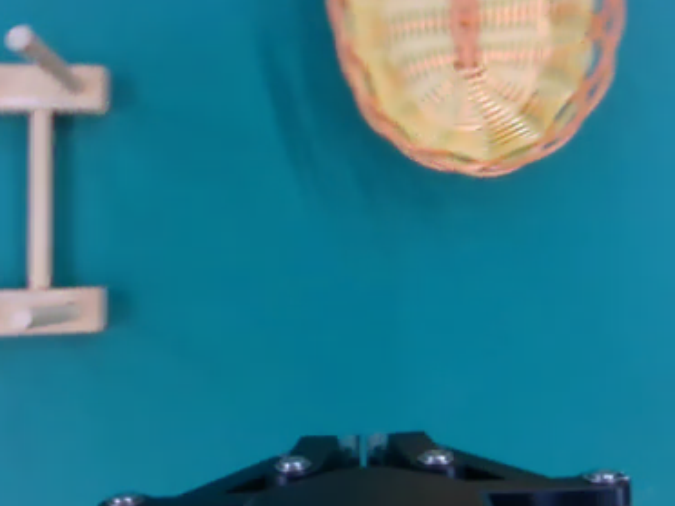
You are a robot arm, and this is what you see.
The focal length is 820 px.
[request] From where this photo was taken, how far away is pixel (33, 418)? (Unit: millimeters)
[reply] 431 mm
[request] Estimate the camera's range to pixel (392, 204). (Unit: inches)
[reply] 17.3 in
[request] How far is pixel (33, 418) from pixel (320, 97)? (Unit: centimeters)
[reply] 22.3 cm
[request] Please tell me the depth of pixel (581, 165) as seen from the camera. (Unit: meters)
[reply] 0.445 m
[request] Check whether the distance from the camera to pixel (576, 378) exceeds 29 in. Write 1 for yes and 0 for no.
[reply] 0
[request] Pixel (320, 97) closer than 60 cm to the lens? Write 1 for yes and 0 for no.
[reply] 1
